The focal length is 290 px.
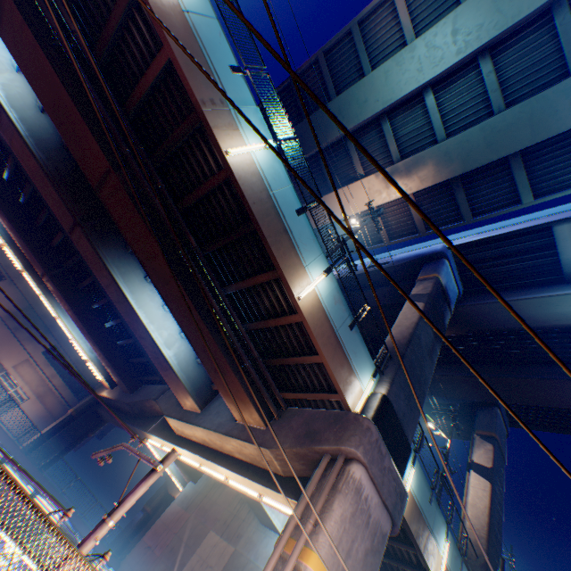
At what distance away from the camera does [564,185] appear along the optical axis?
15.9 metres

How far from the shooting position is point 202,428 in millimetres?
14281

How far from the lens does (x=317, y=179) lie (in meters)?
23.8

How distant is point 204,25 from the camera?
881 cm

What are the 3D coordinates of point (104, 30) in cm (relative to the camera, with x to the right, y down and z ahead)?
(-551, -777, 871)

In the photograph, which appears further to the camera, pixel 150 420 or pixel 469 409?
pixel 469 409

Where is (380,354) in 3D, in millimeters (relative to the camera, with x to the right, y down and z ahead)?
(4220, 3071, 12680)

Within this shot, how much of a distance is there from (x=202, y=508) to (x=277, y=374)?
18573mm

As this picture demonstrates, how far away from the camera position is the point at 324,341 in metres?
10.3

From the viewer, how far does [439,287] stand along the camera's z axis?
18688 millimetres

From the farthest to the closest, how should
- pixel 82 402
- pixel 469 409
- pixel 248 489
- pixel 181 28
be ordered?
pixel 82 402 > pixel 469 409 > pixel 248 489 > pixel 181 28

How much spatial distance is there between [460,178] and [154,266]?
18.8m

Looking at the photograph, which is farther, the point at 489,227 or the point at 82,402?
the point at 82,402

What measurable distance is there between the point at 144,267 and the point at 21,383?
36.6m

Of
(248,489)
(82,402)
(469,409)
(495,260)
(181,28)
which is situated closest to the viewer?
(181,28)

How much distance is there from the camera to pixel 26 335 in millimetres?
35312

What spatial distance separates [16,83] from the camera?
40.9 ft

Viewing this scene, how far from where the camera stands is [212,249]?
10.6 m

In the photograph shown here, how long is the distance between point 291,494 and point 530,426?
83.8 feet

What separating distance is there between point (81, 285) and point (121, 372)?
7506mm

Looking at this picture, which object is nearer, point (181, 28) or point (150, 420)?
point (181, 28)

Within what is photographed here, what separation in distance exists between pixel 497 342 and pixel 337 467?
20349 millimetres

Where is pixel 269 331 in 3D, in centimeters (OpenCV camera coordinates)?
(-64, 187, 1163)
